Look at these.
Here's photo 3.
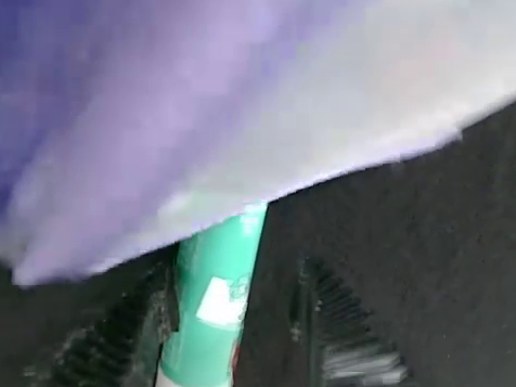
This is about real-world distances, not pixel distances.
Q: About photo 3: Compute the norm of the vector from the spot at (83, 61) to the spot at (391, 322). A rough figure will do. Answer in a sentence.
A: Going straight from the spot at (83, 61) to the spot at (391, 322) covers 138 millimetres.
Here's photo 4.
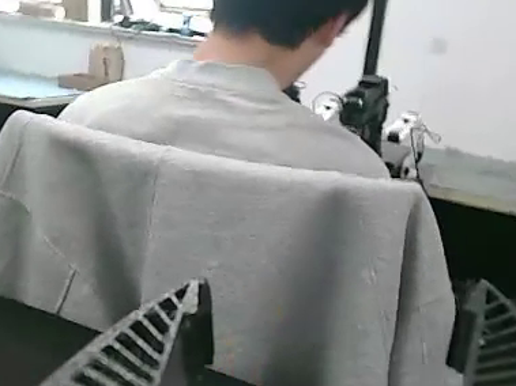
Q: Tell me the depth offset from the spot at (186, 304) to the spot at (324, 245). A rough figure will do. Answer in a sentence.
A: The front-to-back separation from the spot at (186, 304) back to the spot at (324, 245) is 467 millimetres.
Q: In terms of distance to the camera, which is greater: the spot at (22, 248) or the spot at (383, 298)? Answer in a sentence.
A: When the spot at (22, 248) and the spot at (383, 298) are compared by camera distance, the farther is the spot at (22, 248).
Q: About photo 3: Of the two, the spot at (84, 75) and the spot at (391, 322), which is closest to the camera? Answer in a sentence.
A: Of the spot at (84, 75) and the spot at (391, 322), the one in front from the camera's view is the spot at (84, 75).
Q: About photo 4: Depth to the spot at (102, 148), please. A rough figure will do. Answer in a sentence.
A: The camera is separated from the spot at (102, 148) by 651 millimetres.
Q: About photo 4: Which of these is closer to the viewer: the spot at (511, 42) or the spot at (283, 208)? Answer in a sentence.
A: The spot at (511, 42) and the spot at (283, 208) differ in depth, and the closer of them is the spot at (283, 208).
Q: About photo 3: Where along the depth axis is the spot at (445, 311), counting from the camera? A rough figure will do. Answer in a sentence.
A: The camera is separated from the spot at (445, 311) by 195 millimetres.
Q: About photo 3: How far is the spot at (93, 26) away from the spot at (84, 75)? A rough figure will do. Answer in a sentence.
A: Measured point to point, the spot at (93, 26) and the spot at (84, 75) are 11 millimetres apart.
